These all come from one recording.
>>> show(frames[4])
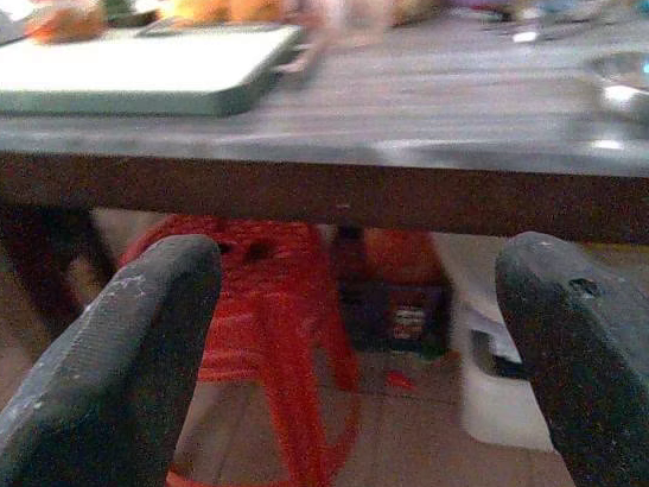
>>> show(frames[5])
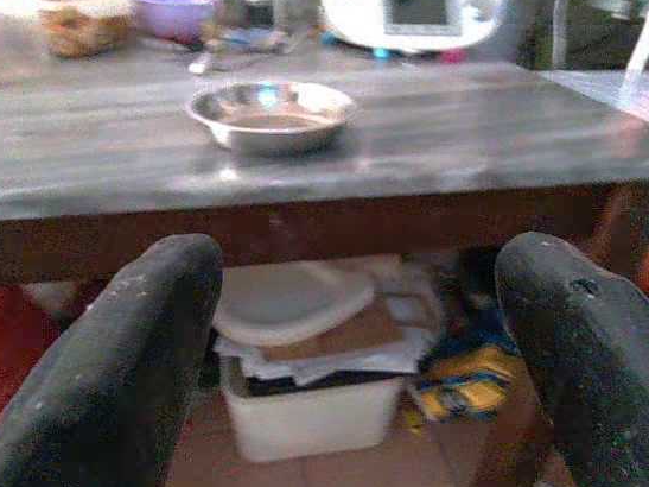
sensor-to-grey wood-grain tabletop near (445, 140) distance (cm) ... 40.8
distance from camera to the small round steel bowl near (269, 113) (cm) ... 43.6
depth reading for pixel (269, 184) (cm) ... 32.8
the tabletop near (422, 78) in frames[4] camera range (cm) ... 44.6
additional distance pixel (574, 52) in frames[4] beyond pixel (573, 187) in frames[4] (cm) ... 18.3
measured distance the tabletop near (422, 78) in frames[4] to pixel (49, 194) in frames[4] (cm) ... 37.1
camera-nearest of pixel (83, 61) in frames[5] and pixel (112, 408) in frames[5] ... pixel (112, 408) in frames[5]
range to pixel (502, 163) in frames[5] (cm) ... 37.3
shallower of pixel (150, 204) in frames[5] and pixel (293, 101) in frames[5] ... pixel (150, 204) in frames[5]
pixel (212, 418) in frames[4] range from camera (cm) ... 95.2
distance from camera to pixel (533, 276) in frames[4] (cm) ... 8.5
